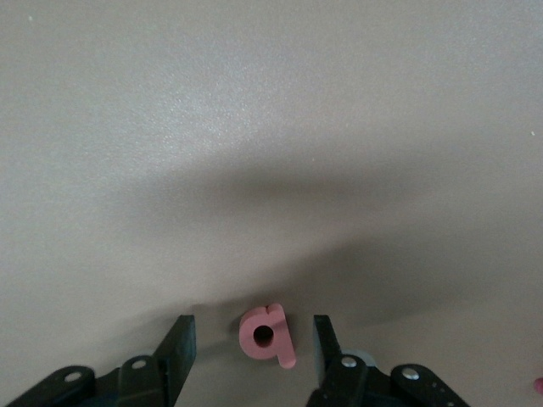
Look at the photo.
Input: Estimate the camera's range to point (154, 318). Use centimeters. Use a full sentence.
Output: Relative to the camera, point (154, 318) sits at a depth of 16.5 cm.
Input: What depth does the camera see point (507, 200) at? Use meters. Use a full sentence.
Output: Point (507, 200) is at a depth of 0.167 m.
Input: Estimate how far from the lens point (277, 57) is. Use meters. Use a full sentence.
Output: From the lens, point (277, 57) is about 0.151 m away.
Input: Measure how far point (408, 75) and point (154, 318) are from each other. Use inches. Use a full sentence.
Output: From point (408, 75) to point (154, 318) it is 6.8 in.
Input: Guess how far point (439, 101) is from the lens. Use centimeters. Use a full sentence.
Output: The camera sees point (439, 101) at a depth of 15.8 cm.
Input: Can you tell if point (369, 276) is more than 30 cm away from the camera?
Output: no
